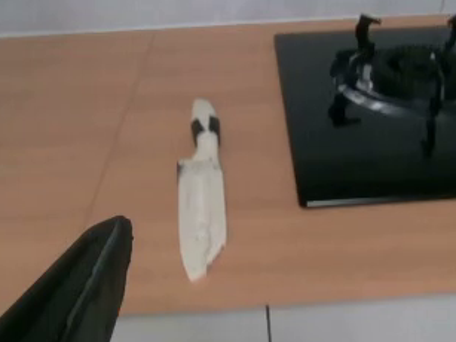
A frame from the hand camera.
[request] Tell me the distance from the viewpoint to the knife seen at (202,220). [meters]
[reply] approximately 0.38 m
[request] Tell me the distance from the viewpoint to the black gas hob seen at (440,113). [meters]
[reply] approximately 0.49 m
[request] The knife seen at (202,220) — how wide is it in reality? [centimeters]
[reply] approximately 4 cm
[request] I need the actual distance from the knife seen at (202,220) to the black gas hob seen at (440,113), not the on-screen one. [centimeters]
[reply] approximately 27 cm
